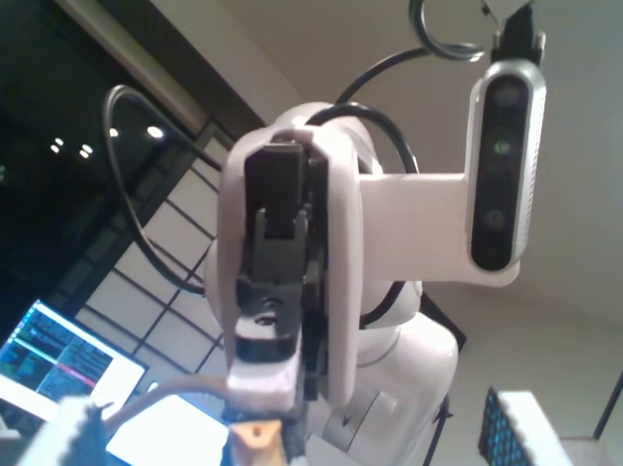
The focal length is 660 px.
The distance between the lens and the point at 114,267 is 4.3 m.
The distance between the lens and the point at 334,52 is 3.4 m.
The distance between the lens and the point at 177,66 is 3.9 m.
